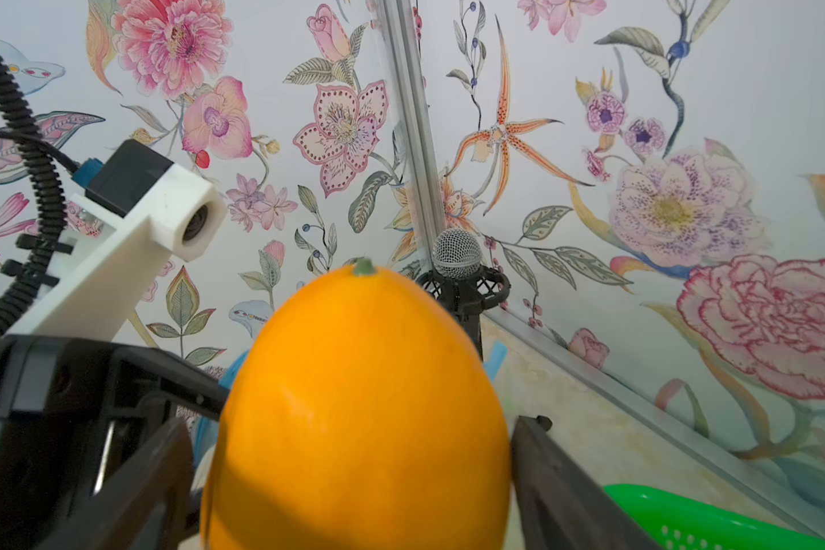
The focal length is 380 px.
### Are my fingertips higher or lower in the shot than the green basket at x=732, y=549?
Higher.

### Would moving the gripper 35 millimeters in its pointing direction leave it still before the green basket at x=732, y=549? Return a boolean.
True

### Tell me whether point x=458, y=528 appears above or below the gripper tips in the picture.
Below.

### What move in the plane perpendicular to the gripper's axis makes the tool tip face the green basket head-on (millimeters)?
Right by 253 millimeters, then down by 209 millimeters.

